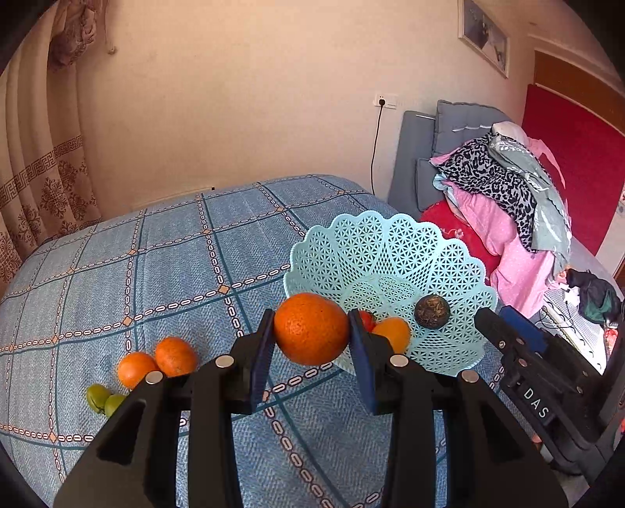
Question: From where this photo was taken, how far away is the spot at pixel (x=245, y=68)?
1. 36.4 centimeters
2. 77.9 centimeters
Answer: 2.

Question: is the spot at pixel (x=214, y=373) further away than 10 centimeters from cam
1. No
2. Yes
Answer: 1.

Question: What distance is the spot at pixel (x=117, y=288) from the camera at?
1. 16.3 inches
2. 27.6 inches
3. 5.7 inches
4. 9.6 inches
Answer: 4.

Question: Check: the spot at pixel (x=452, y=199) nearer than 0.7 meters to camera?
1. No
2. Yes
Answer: 1.

